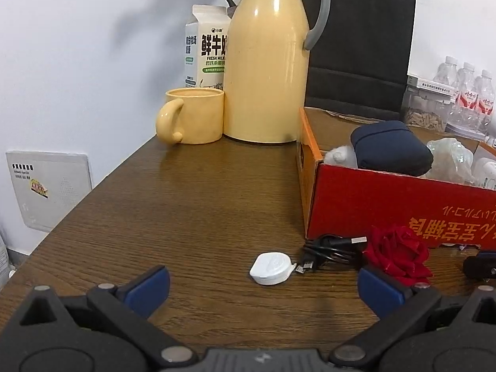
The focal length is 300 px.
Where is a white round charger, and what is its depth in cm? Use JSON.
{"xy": [272, 267], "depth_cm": 19.8}
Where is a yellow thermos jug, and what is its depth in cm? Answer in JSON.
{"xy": [270, 54], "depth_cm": 40.7}
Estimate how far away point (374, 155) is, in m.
0.248
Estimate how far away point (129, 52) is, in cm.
64.3
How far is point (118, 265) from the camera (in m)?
0.201
